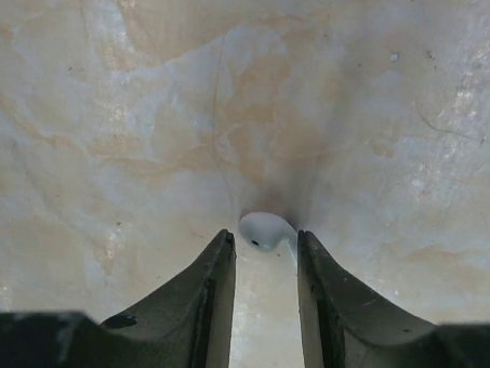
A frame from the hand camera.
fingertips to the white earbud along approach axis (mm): 7
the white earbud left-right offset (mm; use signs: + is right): -1
